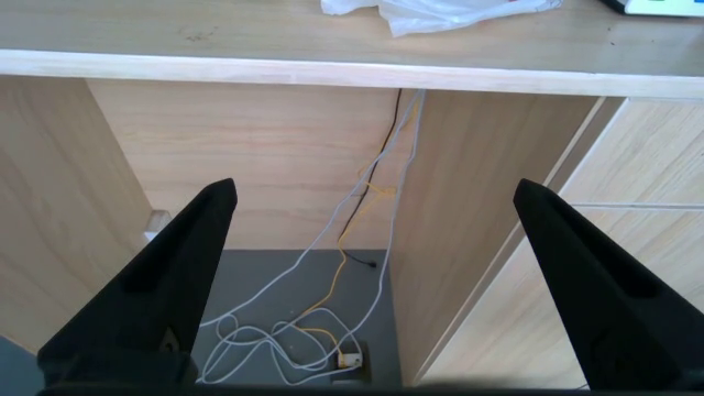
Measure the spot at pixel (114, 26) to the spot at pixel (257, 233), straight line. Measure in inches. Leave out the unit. 37.6
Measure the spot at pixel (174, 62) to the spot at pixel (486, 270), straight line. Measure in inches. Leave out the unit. 17.9
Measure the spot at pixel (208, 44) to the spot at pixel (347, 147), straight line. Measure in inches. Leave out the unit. 26.3
